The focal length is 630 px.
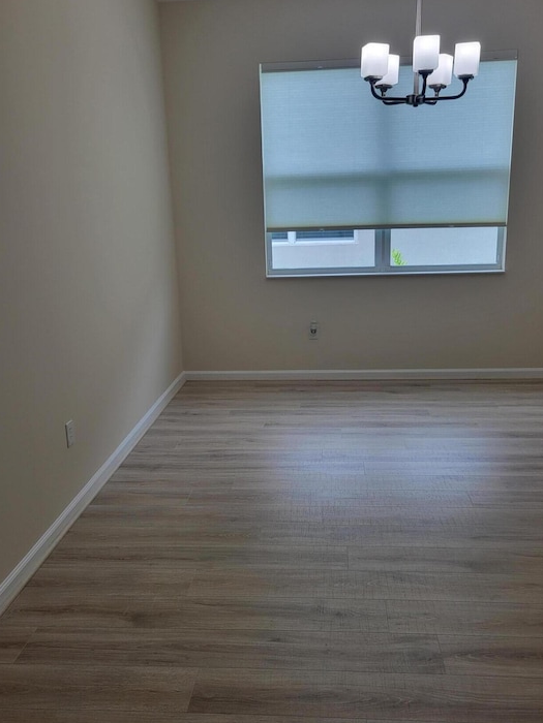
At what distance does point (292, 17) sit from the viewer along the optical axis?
453 centimetres

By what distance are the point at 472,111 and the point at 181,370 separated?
2.93m

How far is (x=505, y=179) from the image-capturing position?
460cm

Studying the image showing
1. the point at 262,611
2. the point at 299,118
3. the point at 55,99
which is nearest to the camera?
the point at 262,611

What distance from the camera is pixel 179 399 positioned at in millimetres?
4782

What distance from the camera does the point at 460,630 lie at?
211 cm

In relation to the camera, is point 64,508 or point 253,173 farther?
point 253,173

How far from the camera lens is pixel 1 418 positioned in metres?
2.35

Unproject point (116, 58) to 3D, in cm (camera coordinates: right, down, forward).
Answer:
(-90, -176, 369)

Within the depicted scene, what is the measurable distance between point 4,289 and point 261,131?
2910 millimetres

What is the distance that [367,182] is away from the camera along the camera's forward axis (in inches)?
185

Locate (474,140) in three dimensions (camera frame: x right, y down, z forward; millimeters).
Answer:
(1462, -1591, 4560)

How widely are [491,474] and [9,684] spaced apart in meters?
2.41

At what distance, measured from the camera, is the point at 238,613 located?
2246 mm

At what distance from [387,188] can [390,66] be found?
1543 mm

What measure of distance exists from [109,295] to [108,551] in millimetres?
1450

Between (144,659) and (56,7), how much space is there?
276 cm

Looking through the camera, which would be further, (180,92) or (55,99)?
(180,92)

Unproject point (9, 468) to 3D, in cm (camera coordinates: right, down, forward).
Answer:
(-100, 41, 241)

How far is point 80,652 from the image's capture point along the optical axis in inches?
81.8

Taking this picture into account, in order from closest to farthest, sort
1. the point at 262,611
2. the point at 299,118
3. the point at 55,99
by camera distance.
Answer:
the point at 262,611, the point at 55,99, the point at 299,118

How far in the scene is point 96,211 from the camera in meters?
3.35
